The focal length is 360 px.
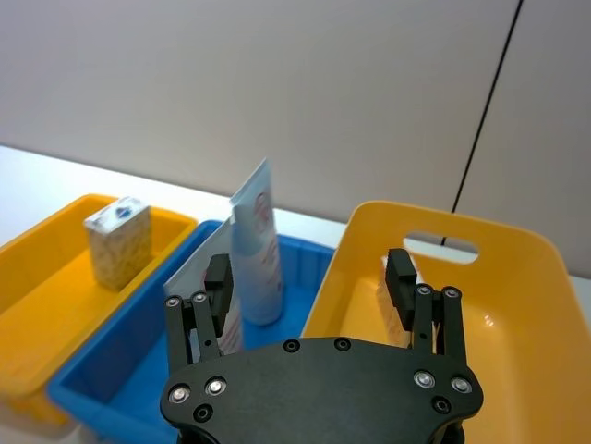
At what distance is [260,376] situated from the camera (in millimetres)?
106

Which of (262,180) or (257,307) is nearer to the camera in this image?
(262,180)

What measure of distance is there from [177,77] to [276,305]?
34.7 cm

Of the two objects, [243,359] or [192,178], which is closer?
[243,359]

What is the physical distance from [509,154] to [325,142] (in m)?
0.222

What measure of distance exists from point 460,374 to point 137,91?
567 mm

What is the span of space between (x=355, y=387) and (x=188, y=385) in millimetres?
48

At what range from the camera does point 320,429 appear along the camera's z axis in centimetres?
9.0

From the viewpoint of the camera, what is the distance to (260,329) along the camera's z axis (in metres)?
0.365

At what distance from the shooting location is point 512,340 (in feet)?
1.120

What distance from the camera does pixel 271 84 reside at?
0.465 meters

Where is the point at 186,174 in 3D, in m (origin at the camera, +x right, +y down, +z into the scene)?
(-0.182, -0.076, 0.599)

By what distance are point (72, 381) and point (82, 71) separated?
474mm

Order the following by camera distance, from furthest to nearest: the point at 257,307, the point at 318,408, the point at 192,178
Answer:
the point at 192,178 > the point at 257,307 > the point at 318,408

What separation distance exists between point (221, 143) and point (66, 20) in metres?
0.270

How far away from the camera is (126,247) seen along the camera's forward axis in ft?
1.202

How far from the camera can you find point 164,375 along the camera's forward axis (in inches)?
12.90

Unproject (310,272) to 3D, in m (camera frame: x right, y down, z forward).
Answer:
(0.015, 0.058, 0.402)

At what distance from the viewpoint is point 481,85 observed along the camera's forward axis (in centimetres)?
38.6

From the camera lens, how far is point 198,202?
582 millimetres

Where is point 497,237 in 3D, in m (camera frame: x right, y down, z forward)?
(0.197, 0.017, 0.355)

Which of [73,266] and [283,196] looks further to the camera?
[283,196]

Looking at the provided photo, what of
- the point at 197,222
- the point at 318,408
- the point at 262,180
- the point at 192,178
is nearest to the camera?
the point at 318,408
